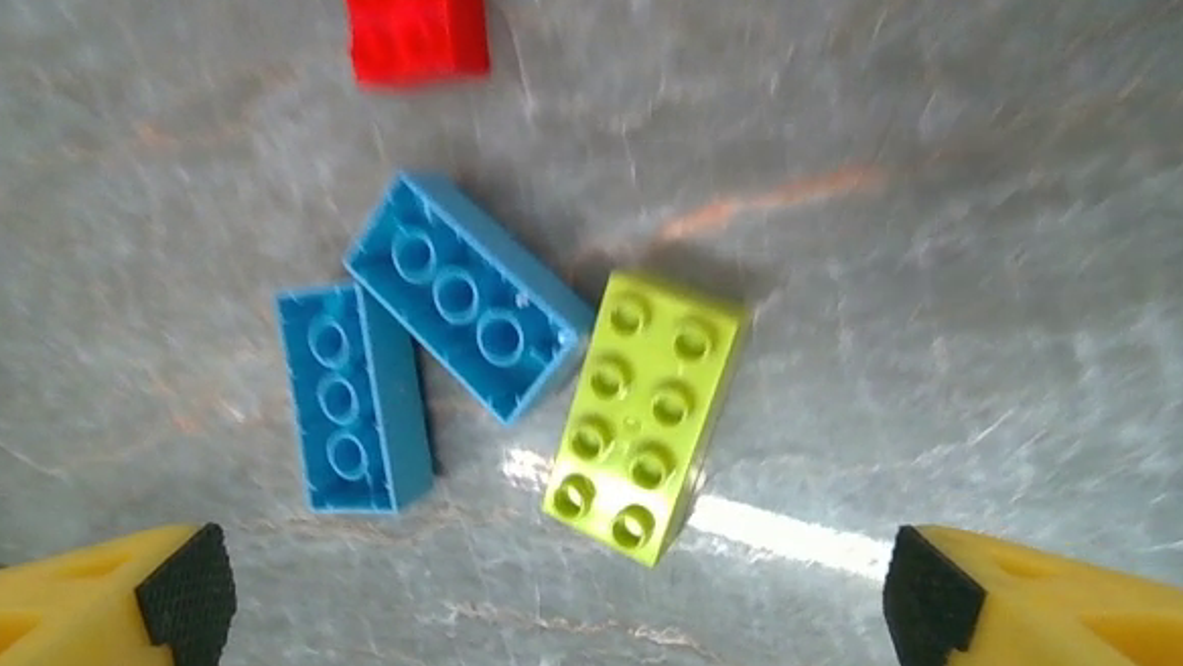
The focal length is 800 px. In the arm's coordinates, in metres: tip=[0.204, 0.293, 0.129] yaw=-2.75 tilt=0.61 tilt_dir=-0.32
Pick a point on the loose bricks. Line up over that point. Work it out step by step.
Loose bricks: pixel (644, 413)
Going straight down, the gripper lands at: (769, 381)
Error right in the image ~ -0.025 m
Error up in the image ~ -0.006 m
Image right, in the arm's axes = (cos(yaw), sin(yaw)) = (cos(-2.75), sin(-2.75)) = (-0.924, -0.382)
Image up, in the arm's axes = (-sin(yaw), cos(yaw)) = (0.382, -0.924)
Move = error right * image right + error up * image up = -0.025 * (-0.924, -0.382) + (-0.006) * (0.382, -0.924) = (0.021, 0.015) m
Target = tip + move = (0.204, 0.293) + (0.021, 0.015) = (0.225, 0.308) m
Length of the move = sqrt(0.021**2 + 0.015**2) = 0.026 m
Lined up before moving (within 0.02 m)? 0.026 >= 0.02, so no
